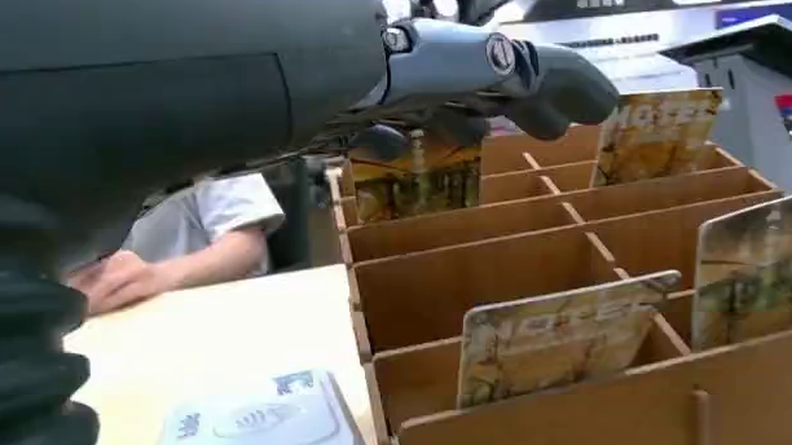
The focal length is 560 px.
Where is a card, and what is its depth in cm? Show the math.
Location: (553, 340)
Edge pixels: (460, 358), (653, 323)
Apparent size = √((653 - 460)² + (358 - 323)²) = 196 px
Real size ≈ 5.3 cm
Distance = focal length · real size / apparent size = 560 · 5.3 / 196 = 15.1 cm
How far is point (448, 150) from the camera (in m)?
0.220
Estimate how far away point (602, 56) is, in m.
4.714
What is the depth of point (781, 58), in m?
1.222
